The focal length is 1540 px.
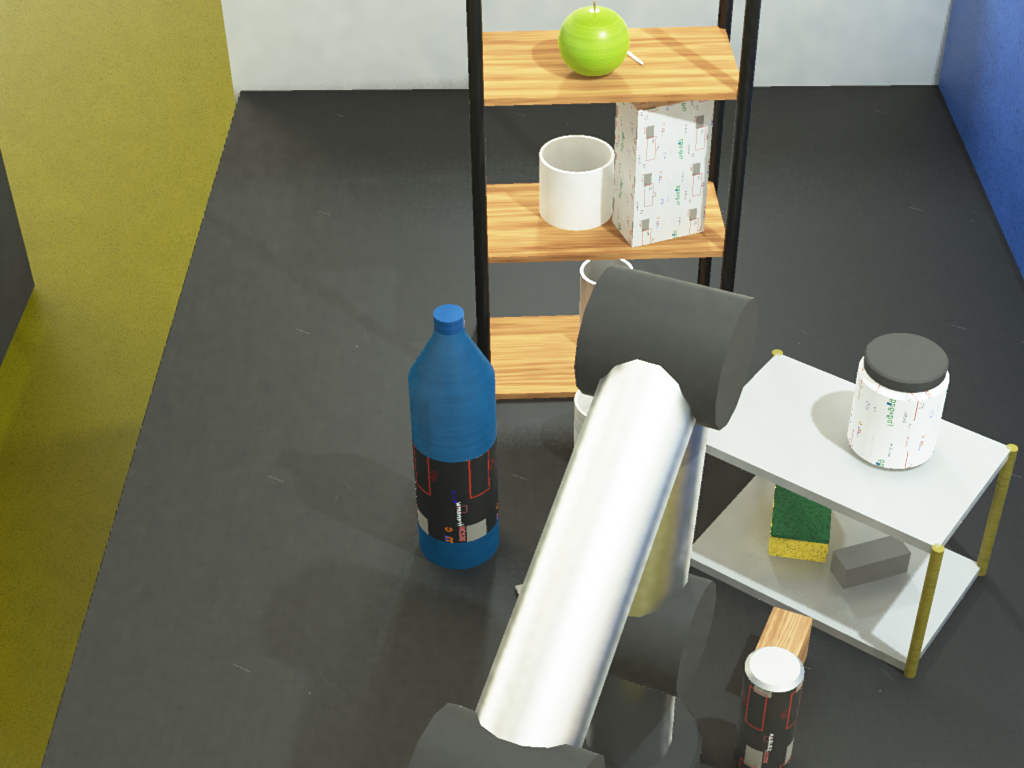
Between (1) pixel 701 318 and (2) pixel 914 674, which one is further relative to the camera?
(2) pixel 914 674

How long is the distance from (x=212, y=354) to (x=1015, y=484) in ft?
3.252

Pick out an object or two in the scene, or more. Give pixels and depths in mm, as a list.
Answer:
- block (869,561): 1611 mm
- mug (576,190): 1764 mm

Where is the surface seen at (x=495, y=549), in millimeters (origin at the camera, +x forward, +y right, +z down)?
(1684, -18, 181)

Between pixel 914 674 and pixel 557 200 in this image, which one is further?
pixel 557 200

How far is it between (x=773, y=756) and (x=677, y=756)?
88 mm

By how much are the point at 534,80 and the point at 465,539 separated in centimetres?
49.9

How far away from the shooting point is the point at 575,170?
184.4cm

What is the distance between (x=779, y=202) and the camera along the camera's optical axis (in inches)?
87.79

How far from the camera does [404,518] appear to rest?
5.668ft

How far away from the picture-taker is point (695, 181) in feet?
5.719

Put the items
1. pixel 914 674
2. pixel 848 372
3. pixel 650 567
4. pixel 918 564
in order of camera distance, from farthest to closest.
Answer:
pixel 848 372 > pixel 918 564 > pixel 914 674 > pixel 650 567

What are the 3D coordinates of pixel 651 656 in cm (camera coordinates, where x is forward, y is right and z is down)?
(129.1, 11.7, 22.8)

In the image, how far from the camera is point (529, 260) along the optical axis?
176.1cm

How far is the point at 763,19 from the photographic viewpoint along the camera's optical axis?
2.429m

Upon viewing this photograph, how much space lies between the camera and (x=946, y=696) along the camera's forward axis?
1522 mm

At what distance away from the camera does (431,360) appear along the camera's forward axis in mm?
1517

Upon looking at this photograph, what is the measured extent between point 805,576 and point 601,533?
58.7 centimetres
